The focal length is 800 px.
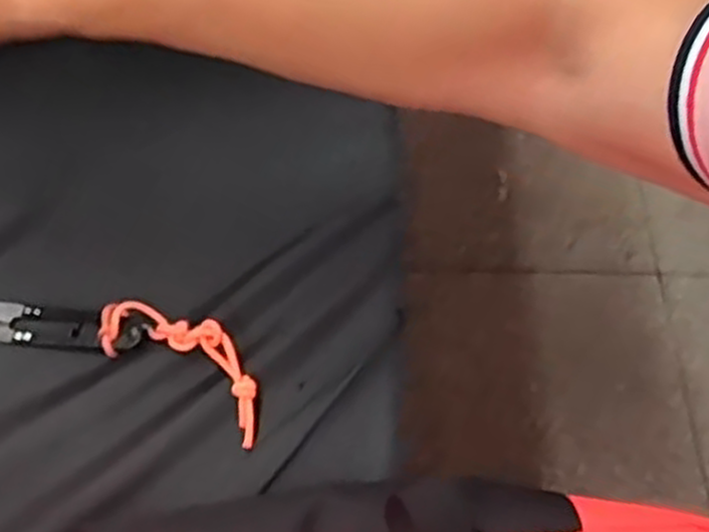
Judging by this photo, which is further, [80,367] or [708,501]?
[708,501]

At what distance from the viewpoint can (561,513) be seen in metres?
0.385

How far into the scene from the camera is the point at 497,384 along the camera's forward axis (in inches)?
49.80

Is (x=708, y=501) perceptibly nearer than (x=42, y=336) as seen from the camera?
No

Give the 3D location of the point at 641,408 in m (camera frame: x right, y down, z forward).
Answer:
(0.445, 0.219, 1.240)

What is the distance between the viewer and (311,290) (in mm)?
466

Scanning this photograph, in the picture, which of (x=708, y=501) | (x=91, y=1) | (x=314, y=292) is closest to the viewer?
(x=91, y=1)

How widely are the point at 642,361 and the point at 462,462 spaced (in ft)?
1.079

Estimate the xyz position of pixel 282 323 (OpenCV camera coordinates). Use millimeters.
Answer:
(-39, 31, 452)

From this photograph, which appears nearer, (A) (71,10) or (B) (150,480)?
(A) (71,10)

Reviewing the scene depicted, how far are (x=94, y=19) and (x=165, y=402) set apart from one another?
196 millimetres

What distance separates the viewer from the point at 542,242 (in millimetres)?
1299

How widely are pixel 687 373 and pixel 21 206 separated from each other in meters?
1.040

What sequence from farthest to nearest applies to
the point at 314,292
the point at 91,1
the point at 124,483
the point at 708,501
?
the point at 708,501
the point at 314,292
the point at 124,483
the point at 91,1

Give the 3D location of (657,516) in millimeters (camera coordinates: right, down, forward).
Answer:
(149, 122, 395)

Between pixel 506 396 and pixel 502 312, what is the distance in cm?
13.5

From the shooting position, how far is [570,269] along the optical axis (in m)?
1.306

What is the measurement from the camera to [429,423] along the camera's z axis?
4.055 ft

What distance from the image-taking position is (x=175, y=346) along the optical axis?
1.412 ft

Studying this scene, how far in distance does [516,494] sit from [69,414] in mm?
228

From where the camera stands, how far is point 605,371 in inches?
49.65

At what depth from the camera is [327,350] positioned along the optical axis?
448 mm

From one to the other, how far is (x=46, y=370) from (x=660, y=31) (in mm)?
343
